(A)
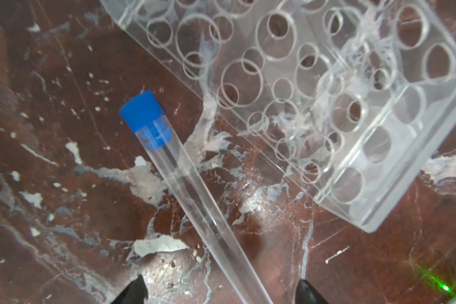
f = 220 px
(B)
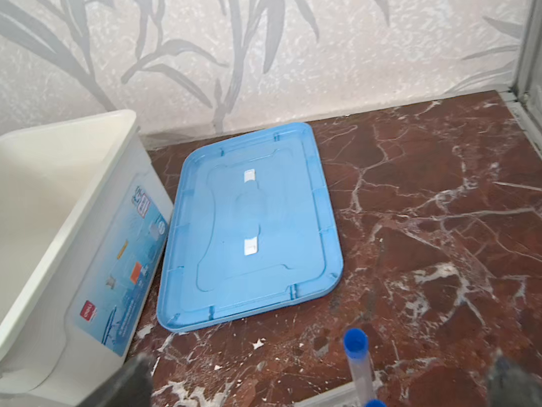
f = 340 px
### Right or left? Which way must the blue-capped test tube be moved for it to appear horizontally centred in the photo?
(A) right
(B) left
(B) left

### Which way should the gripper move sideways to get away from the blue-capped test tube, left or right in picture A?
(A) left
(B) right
(B) right

